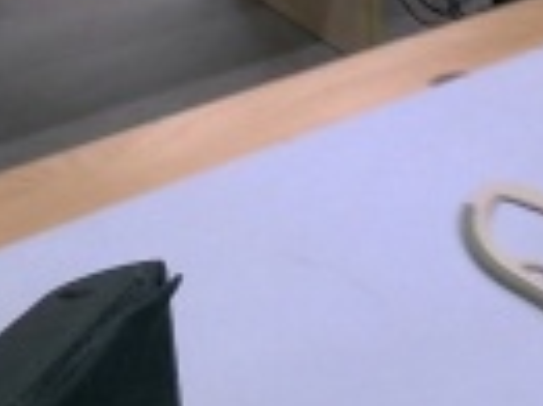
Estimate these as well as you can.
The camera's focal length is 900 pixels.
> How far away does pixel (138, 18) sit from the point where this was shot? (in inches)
It's roughly 83.1 in from the lens.
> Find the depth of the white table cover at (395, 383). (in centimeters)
Maybe 35.4 cm.
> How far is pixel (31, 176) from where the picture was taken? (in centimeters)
I'd estimate 53.2 cm.
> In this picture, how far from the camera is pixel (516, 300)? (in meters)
Roughly 0.386 m.
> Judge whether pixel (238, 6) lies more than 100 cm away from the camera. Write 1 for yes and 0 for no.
1
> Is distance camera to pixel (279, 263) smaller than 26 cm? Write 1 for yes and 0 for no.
0
